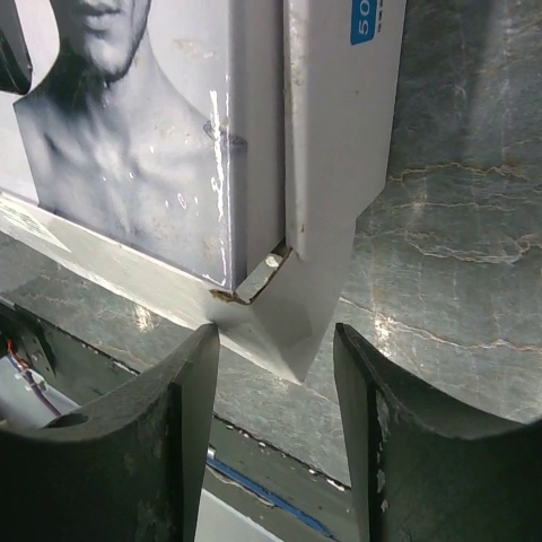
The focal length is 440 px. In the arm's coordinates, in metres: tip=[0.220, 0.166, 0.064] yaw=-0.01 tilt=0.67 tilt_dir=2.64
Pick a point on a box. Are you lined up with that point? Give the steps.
Box: pixel (128, 115)
Where the gripper would land if lowered vertically: (276, 333)
Offset right in the image ≈ -0.026 m
Offset up in the image ≈ 0.073 m
Image right, in the arm's axes = (cos(yaw), sin(yaw)) = (cos(-0.01), sin(-0.01)) = (1.000, -0.010)
Image up, in the arm's axes = (-sin(yaw), cos(yaw)) = (0.010, 1.000)
Move = offset right × image right + offset up × image up = -0.026 × (1.000, -0.010) + 0.073 × (0.010, 1.000) = (-0.025, 0.073) m
Target = tip + move = (0.220, 0.166) + (-0.025, 0.073) = (0.195, 0.239) m
Distance to move = √((-0.025)² + 0.073²) = 0.077 m
Lined up (within 0.02 m)? 0.077 ≥ 0.02, so no
